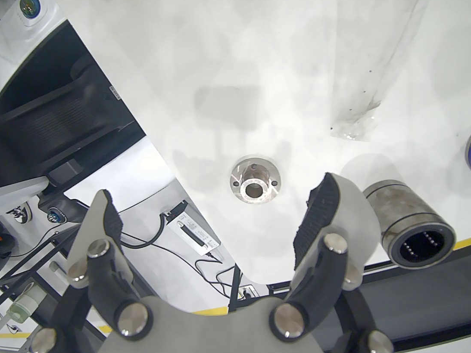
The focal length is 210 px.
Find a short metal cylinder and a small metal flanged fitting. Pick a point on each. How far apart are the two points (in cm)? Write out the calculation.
Short metal cylinder: at (417, 239), depth ≈ 17.0 cm
Small metal flanged fitting: at (254, 178), depth ≈ 21.4 cm
Offset in the image plane ≈ 15.2 cm
Depth offset = 21.4 − 17.0 = 4.4 cm
Straight-line distance = √(offset in the image plane² + depth offset²) = √(15.2² + 4.4²) = 15.8 cm
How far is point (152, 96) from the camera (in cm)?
21.8
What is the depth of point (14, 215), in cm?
117.6
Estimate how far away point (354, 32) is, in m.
0.156
